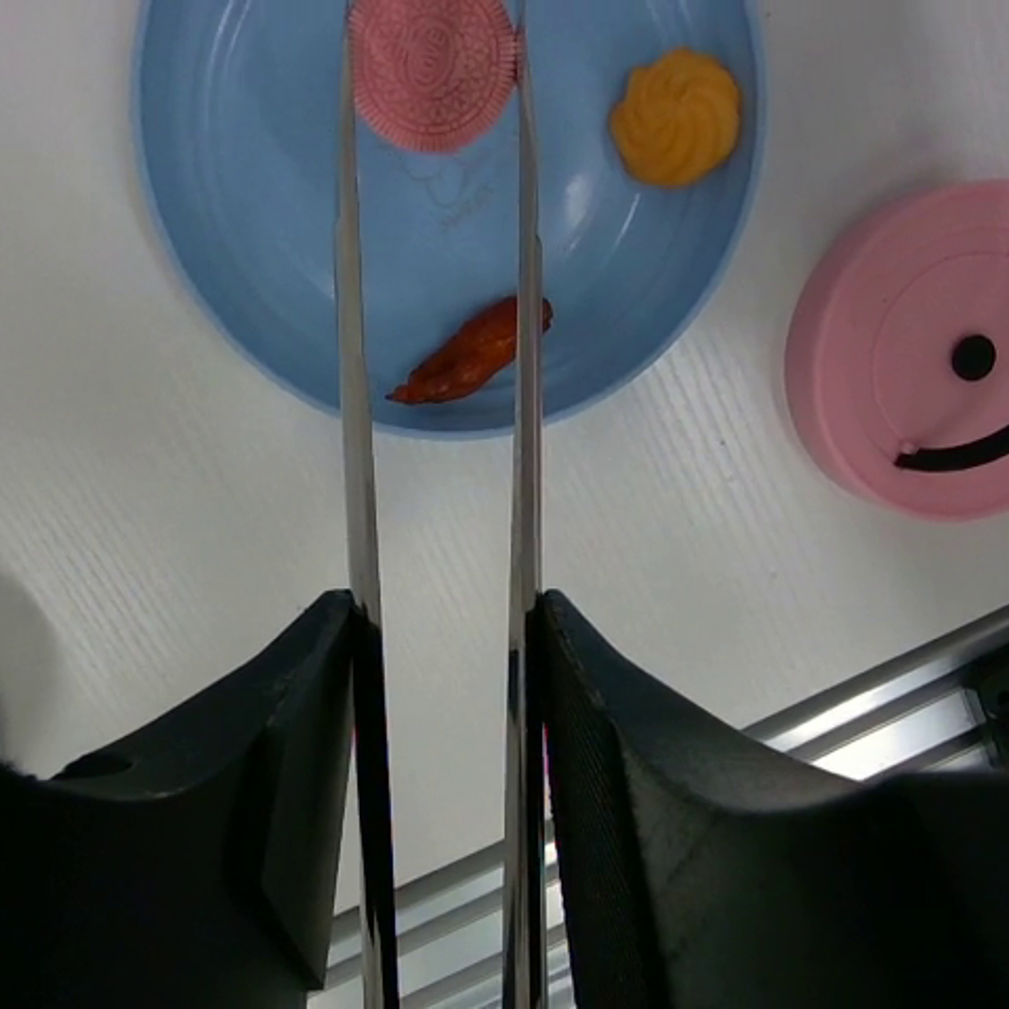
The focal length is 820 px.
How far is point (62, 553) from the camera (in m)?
0.306
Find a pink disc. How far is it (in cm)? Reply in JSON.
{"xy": [434, 62], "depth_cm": 19.8}
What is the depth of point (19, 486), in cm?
29.9
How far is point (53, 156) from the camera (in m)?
0.273
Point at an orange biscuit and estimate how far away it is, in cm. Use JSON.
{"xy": [675, 116], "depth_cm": 26.0}
